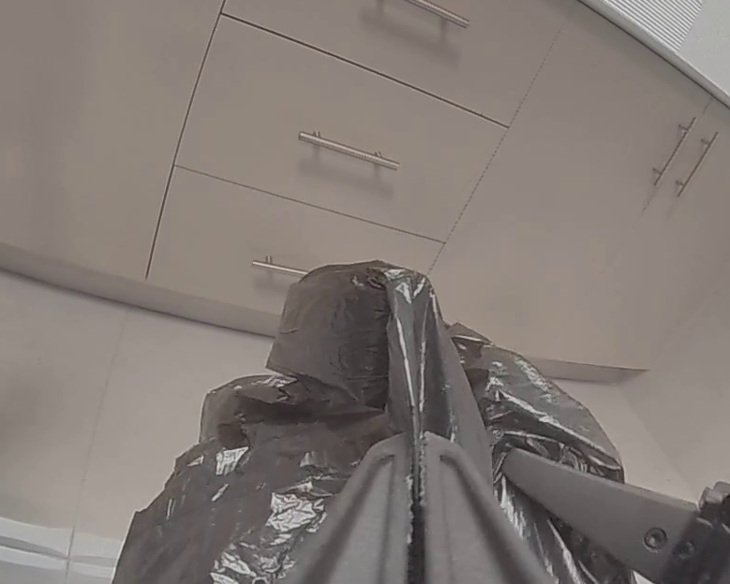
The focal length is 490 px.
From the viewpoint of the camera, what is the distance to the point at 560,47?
0.62 m

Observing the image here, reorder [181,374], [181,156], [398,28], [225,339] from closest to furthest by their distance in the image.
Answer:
[398,28] < [181,156] < [181,374] < [225,339]

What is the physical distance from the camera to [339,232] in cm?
76.6

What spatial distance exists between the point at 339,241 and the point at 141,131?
1.121 feet

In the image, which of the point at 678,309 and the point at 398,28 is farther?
the point at 678,309

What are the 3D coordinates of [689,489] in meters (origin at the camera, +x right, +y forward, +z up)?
(0.790, 1.051, -0.530)

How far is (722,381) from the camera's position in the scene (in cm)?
102.1

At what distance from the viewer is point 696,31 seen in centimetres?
114.5

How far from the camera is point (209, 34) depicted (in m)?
0.54

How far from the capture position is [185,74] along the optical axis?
0.57 meters

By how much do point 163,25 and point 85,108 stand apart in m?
0.16

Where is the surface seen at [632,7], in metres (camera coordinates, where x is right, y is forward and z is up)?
(0.753, 1.086, 0.782)

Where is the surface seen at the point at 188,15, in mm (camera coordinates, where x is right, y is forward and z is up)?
(-227, 523, 332)

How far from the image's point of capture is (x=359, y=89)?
2.035 feet

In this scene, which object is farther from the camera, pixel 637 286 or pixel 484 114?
pixel 637 286

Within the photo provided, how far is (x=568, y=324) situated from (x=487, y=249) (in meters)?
0.33

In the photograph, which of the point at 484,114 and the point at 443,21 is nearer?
the point at 443,21

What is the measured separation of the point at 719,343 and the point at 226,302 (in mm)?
1143

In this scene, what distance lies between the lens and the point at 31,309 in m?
0.76

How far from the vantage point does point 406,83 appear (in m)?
0.62

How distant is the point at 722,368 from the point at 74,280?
1.42 metres

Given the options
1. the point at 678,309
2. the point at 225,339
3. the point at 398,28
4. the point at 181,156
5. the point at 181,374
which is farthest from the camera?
the point at 678,309

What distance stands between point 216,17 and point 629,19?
0.61 m
